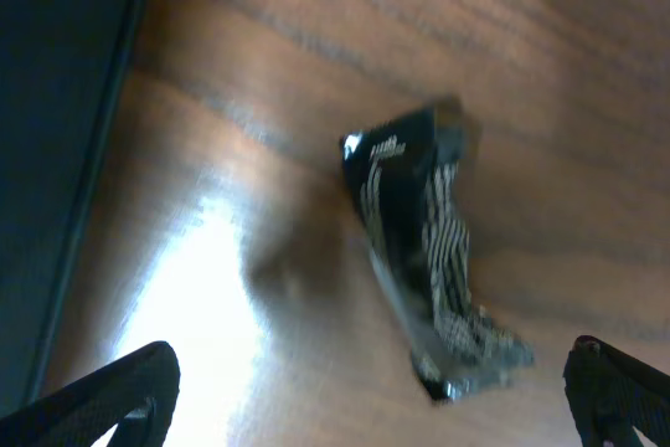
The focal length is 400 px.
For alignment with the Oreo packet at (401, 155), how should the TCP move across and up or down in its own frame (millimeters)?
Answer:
right: 8 / up: 44
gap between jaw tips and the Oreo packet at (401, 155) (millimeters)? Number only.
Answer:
53
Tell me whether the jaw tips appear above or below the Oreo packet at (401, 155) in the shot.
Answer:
below
